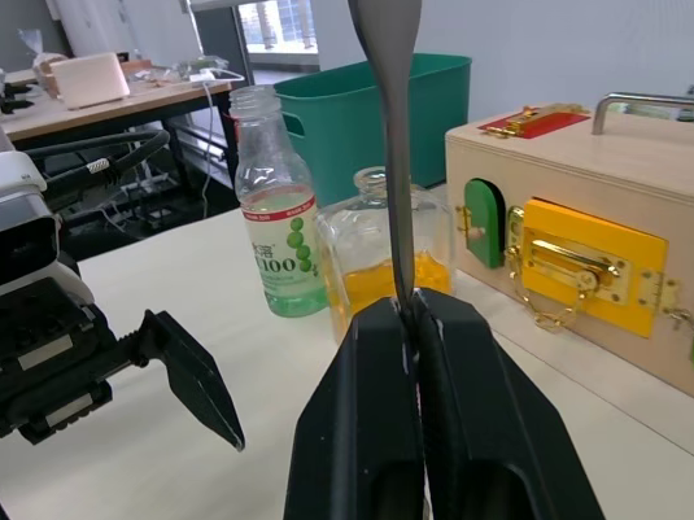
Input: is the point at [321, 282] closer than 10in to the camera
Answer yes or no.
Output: no
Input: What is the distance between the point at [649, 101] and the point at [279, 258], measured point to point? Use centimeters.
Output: 30.3cm
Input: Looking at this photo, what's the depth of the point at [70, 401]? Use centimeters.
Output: 21.3cm
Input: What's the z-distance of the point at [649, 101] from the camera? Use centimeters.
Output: 34.0cm
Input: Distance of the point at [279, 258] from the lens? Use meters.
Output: 0.445m
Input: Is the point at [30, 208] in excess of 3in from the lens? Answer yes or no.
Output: yes
